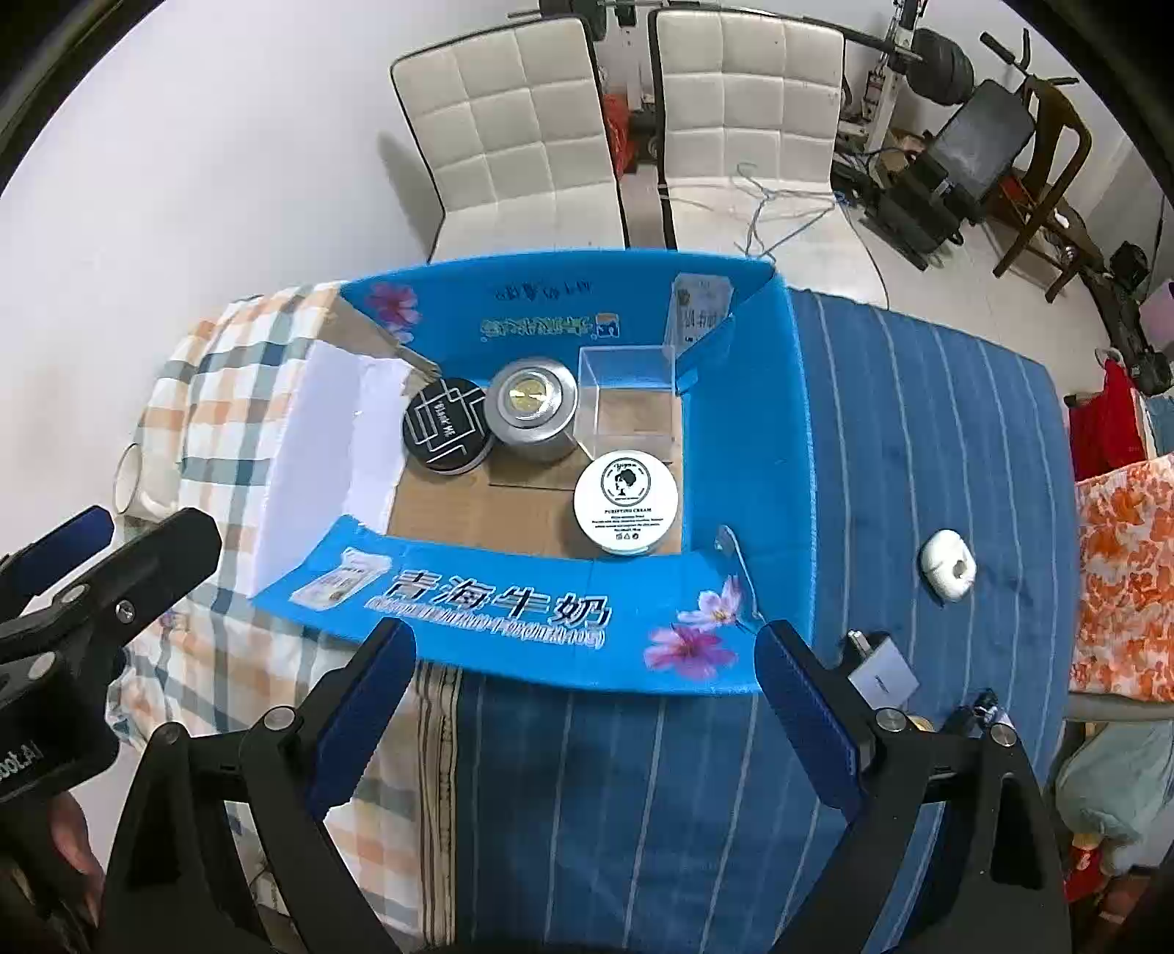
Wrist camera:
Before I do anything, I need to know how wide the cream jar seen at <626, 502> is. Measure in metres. That'd be about 0.068 m.
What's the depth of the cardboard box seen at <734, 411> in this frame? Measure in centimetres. It's 27.9 cm away.
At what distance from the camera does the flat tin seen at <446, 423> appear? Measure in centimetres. About 33.2 cm.
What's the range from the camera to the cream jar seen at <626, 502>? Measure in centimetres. About 28.6 cm.
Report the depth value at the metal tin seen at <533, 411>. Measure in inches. Depth: 11.8 in.
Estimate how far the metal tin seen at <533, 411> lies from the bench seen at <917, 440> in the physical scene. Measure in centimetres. About 31.9 cm.
